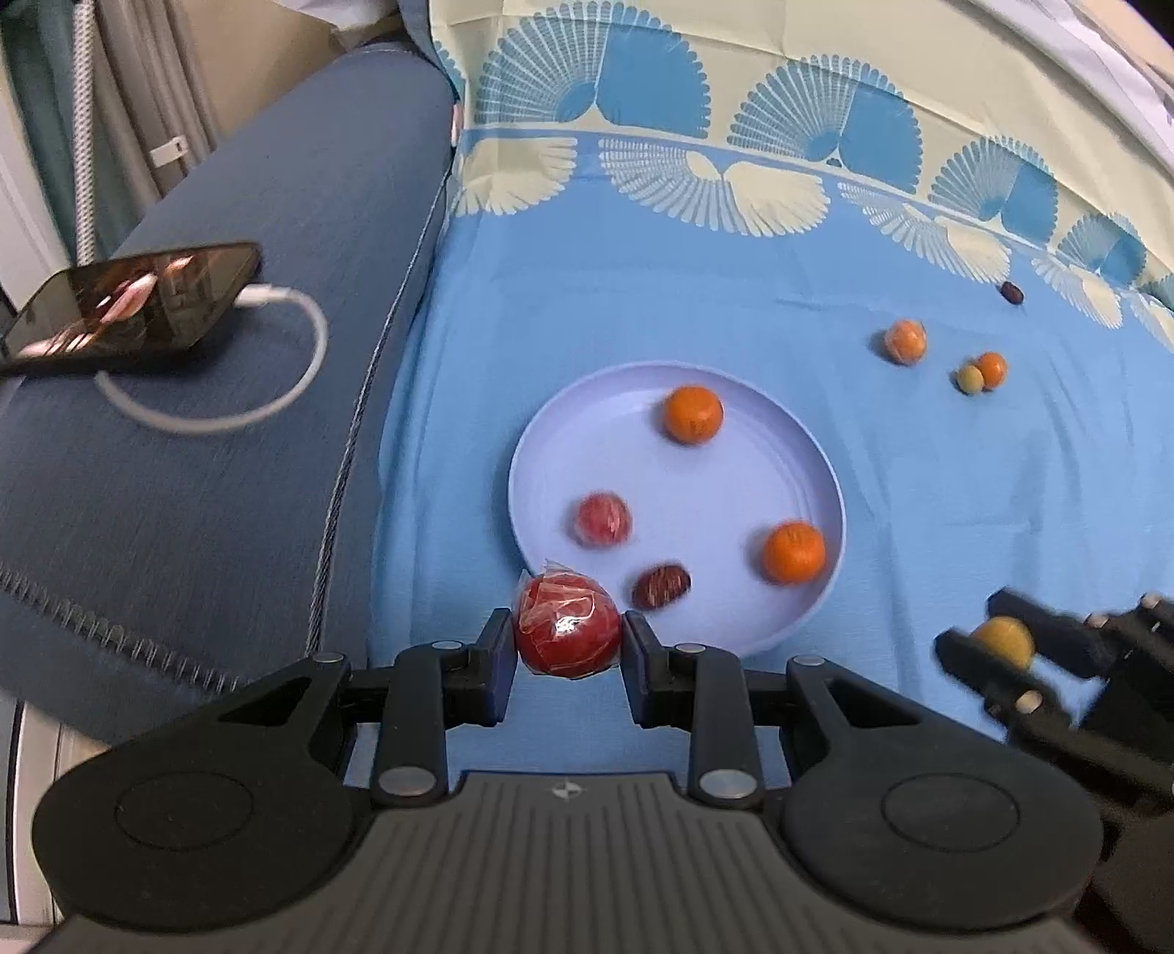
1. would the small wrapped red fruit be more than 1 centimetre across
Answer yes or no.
Yes.
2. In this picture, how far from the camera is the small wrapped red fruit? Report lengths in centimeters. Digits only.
29.4
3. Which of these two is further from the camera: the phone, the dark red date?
dark red date
